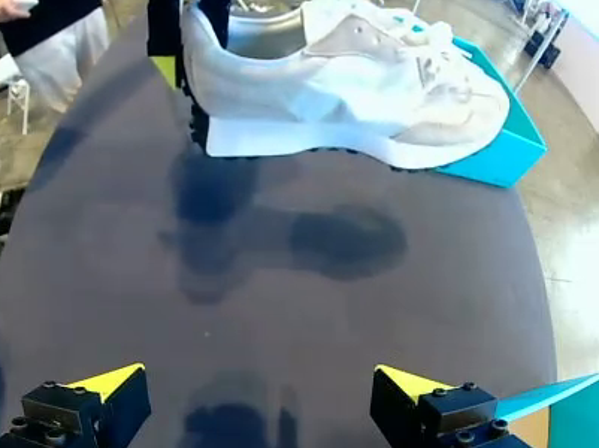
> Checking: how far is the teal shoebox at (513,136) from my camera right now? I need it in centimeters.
44.3 centimeters
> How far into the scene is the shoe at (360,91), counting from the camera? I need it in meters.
0.199 meters
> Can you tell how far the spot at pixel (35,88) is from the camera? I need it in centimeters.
63.7 centimeters
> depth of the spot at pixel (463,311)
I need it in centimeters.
42.0 centimeters
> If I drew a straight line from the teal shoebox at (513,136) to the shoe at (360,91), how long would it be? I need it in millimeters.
418 millimeters
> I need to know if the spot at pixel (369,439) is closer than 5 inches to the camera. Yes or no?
no
